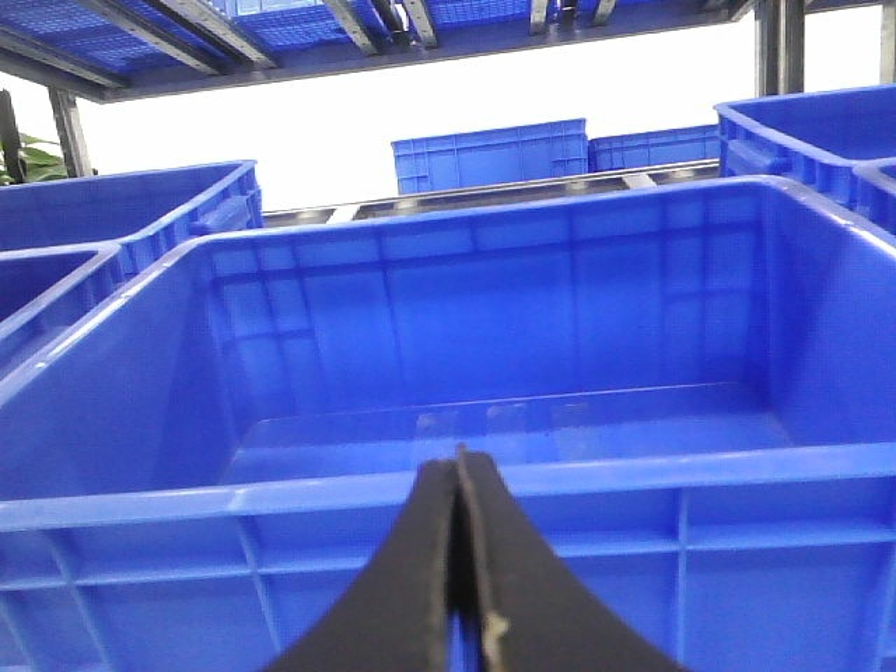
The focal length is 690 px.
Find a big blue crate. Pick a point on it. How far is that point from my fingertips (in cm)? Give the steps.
Where the fingertips would meet: pixel (461, 509), depth ≈ 11.7 cm
Big blue crate: pixel (542, 150), depth ≈ 153.6 cm
Forward = object depth - fingertip depth = 153.6 - 11.7 = 141.9 cm
Right of the fingertips ≈ 21.7 cm
Down from the fingertips ≈ -40.9 cm
Straight-line distance = √(forward² + right² + down²) = √(141.9² + 21.7² + (-40.9)²) = 149.3 cm
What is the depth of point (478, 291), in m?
0.516
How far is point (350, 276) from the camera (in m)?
0.516
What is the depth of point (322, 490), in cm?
22.3
